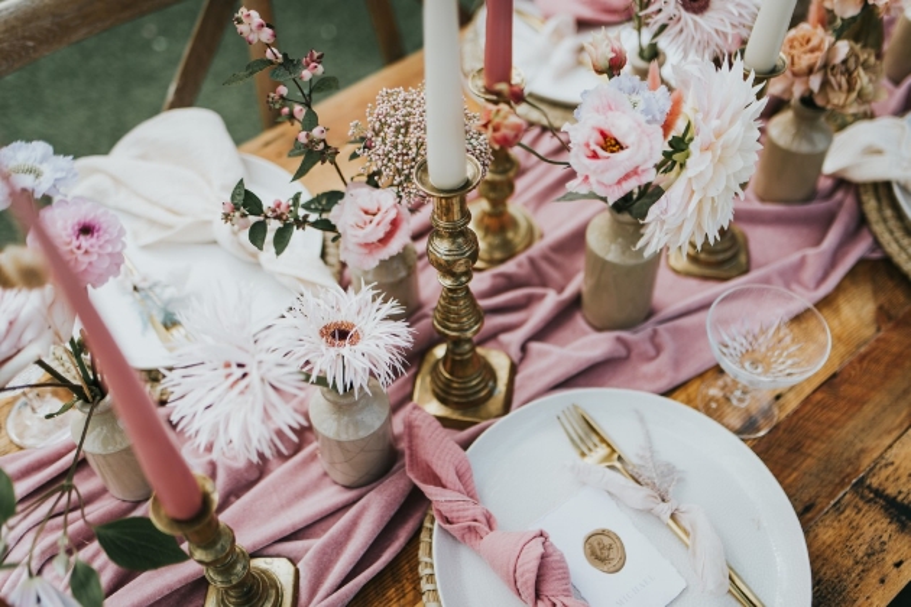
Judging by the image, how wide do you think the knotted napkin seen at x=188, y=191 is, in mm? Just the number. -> 127
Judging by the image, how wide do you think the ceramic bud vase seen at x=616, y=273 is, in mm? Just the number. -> 62
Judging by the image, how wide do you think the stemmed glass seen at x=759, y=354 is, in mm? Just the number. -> 97
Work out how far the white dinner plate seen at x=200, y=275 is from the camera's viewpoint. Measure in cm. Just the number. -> 99.4
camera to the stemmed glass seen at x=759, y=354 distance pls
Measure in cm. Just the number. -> 96.1
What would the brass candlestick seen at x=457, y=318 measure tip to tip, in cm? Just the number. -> 21.6
